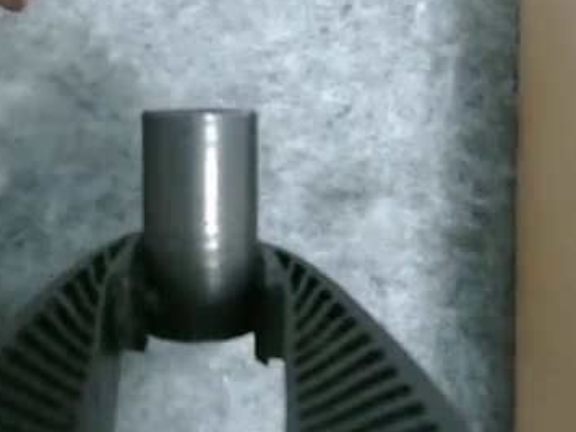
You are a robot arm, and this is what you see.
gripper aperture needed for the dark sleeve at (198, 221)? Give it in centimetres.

about 1.8 centimetres

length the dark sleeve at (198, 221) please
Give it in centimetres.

about 3.6 centimetres

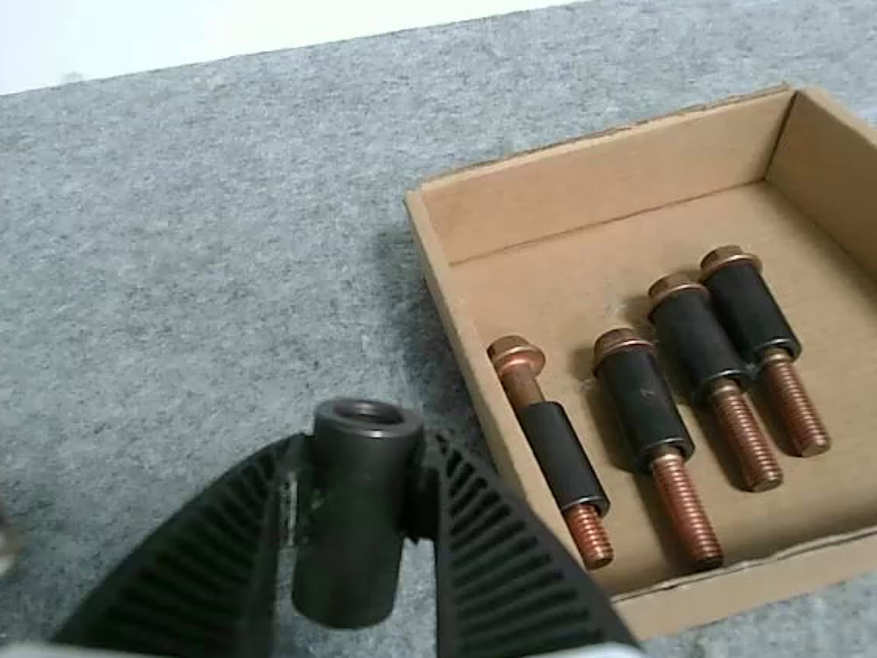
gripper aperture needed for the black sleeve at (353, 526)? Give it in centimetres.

about 2.2 centimetres

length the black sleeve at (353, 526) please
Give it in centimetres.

about 4.0 centimetres

